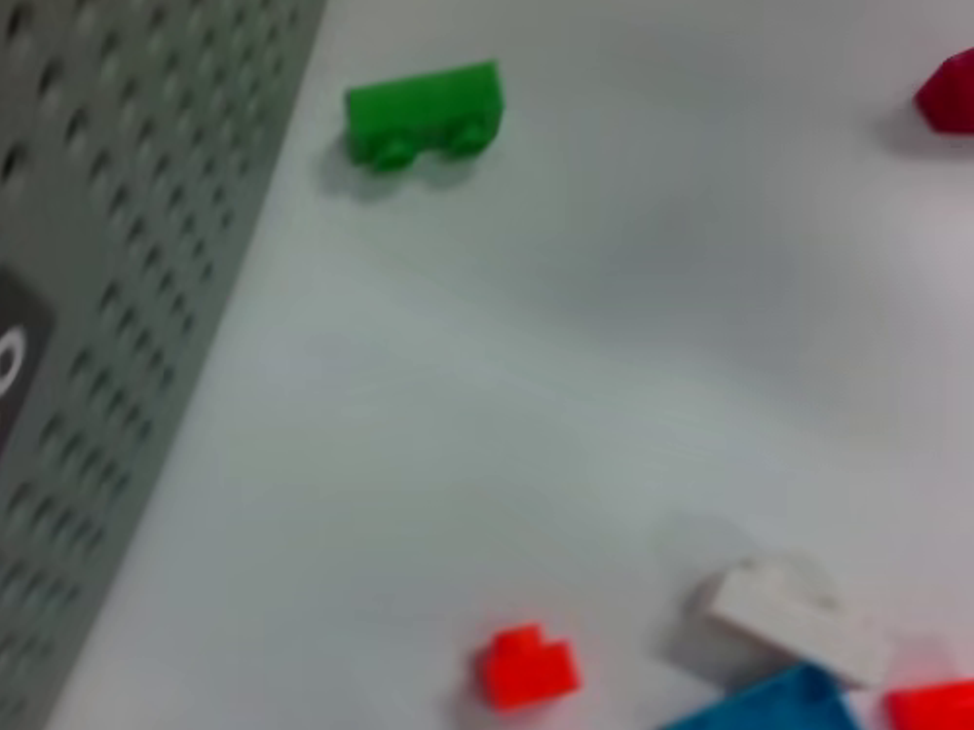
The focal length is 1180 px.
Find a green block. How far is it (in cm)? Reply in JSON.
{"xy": [449, 111], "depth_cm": 23.9}
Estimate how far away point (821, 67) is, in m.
0.254
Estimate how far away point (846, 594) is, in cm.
23.1
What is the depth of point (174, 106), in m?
0.165
